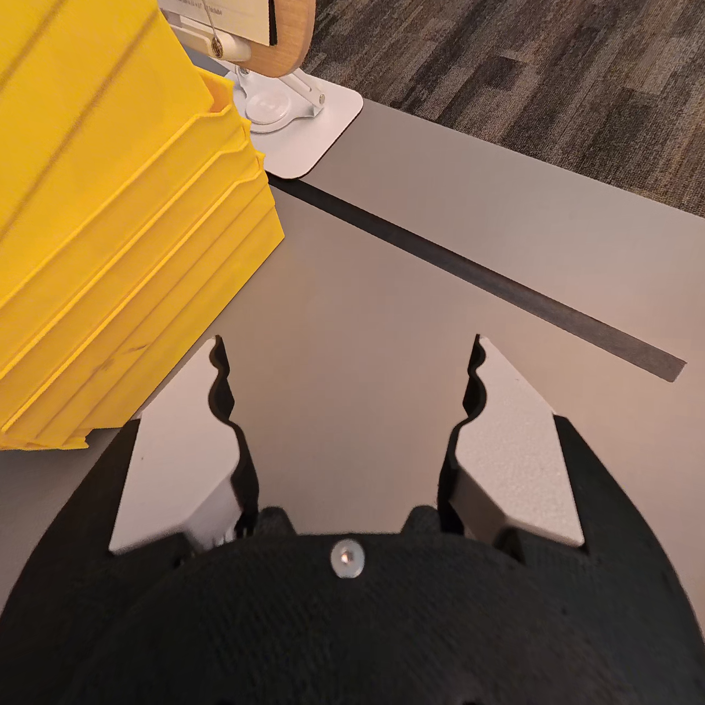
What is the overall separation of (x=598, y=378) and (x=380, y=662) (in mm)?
309

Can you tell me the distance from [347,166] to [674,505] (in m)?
0.455

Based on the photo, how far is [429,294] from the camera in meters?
0.304

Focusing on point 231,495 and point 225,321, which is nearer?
point 231,495

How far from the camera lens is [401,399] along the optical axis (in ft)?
0.904

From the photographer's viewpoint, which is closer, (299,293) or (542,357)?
(542,357)

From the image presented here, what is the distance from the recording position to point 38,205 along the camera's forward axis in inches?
6.16

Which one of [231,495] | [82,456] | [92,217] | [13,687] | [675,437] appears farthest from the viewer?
[82,456]

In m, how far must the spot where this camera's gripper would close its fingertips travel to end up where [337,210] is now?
0.251

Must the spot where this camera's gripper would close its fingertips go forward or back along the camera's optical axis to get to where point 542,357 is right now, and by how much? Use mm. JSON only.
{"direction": "forward", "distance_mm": 120}

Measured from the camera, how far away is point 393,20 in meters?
1.599

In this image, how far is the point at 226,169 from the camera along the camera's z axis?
0.234 meters

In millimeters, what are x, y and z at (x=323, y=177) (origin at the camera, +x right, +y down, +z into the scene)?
(-36, -218, 368)

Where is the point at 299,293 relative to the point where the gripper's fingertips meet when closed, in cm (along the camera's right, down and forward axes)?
(-5.6, -5.1, 16.8)

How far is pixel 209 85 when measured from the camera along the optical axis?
0.685 ft

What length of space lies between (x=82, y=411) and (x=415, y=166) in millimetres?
419

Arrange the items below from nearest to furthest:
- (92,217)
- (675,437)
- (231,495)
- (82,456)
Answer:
(231,495), (92,217), (675,437), (82,456)

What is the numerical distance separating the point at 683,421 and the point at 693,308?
10.7cm

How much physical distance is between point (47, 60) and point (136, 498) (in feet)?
0.653

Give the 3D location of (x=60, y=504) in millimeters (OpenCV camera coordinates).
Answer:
(-278, 144, 281)

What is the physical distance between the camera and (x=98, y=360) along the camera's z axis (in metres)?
0.229

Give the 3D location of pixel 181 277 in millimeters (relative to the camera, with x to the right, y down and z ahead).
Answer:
(-145, -64, 250)

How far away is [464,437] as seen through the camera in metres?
0.077

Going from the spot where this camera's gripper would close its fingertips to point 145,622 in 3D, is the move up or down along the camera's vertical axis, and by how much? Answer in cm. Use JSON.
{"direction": "down", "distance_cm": 5.3}

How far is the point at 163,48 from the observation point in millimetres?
164

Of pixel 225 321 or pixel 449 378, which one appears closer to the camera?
pixel 449 378

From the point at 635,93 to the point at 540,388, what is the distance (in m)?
1.809
